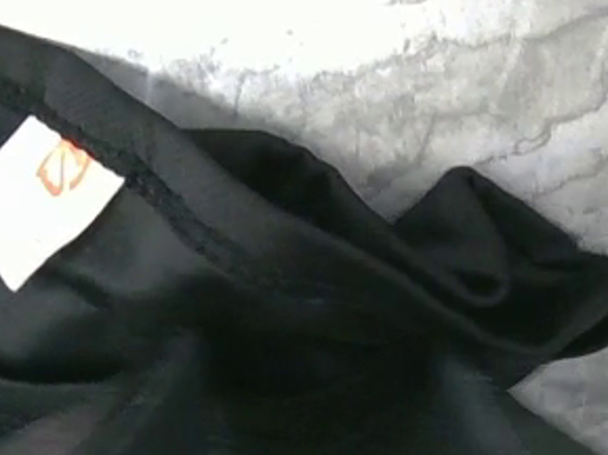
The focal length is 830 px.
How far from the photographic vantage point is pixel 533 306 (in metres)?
0.136

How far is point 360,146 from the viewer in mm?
146

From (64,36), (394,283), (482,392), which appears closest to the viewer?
(482,392)

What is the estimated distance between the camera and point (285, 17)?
0.144m

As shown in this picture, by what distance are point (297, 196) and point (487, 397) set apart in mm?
51

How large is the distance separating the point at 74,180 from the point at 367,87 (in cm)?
5.6

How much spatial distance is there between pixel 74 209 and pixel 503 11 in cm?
8.3

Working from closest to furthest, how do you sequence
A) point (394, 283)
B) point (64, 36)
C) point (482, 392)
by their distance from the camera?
point (482, 392)
point (394, 283)
point (64, 36)

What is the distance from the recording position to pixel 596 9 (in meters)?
0.129

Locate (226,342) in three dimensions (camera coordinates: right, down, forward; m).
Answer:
(-0.014, 0.021, 0.150)

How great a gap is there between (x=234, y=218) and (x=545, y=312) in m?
0.054

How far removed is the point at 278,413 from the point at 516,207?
0.189 feet

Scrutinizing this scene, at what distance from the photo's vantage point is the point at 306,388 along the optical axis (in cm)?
15.2

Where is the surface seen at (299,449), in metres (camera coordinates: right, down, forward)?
(-0.001, 0.041, 0.153)

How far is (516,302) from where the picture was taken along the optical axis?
13.6cm

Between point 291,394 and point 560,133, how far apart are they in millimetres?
67

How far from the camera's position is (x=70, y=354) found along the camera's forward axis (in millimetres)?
164

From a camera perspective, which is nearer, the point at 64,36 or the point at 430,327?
the point at 430,327

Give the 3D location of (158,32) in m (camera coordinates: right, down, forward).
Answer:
(-0.026, -0.035, 0.152)

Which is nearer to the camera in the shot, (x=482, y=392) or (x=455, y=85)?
(x=482, y=392)

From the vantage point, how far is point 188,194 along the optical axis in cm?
14.3

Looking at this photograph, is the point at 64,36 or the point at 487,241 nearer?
the point at 487,241

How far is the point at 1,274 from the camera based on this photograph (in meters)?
0.165
